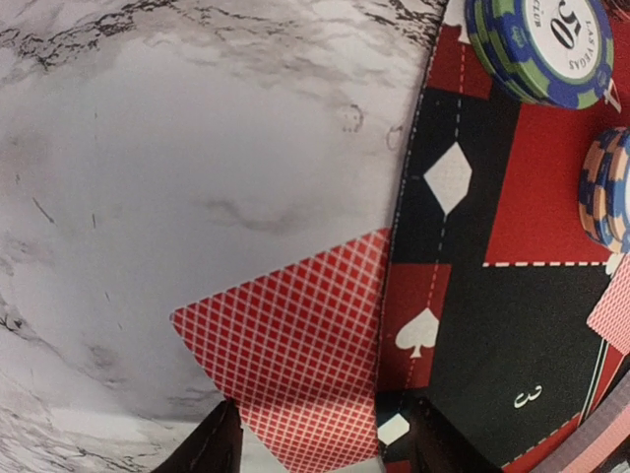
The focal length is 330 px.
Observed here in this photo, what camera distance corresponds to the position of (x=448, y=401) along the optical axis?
0.10 m

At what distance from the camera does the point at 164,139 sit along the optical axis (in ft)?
0.22

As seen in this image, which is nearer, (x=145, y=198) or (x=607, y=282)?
(x=145, y=198)

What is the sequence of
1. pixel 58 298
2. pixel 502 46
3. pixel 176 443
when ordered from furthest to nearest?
pixel 176 443
pixel 58 298
pixel 502 46

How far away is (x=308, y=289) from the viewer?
0.08 metres

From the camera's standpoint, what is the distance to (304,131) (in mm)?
69

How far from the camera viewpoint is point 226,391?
0.298 feet

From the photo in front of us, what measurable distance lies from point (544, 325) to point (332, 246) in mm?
81

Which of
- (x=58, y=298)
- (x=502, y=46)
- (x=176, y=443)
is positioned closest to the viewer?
(x=502, y=46)

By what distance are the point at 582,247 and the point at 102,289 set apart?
145 mm

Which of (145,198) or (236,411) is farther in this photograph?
(236,411)

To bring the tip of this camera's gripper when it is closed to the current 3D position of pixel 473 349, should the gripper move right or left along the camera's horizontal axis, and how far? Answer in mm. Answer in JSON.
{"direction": "right", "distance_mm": 47}

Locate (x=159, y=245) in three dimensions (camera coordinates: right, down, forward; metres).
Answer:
(-0.039, 0.001, 0.074)

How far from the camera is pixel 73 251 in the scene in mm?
71

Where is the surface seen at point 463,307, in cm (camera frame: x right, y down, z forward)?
(4.0, 1.8, 8.7)

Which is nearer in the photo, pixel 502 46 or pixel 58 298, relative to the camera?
pixel 502 46

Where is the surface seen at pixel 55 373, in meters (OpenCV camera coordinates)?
(-0.092, 0.045, 0.083)

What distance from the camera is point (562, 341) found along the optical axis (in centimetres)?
10.0

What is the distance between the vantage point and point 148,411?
9.2cm

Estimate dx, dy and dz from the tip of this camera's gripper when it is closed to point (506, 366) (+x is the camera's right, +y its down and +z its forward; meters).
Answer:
(0.064, -0.010, 0.006)

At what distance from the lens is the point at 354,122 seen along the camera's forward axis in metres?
0.07

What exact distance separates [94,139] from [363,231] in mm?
68

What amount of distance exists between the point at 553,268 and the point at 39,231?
0.15m

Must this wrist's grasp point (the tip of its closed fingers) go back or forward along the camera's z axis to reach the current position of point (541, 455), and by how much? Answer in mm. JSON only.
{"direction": "forward", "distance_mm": 41}

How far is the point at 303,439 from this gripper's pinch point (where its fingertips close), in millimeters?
19

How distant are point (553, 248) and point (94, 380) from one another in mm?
152

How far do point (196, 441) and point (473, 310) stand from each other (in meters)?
0.08
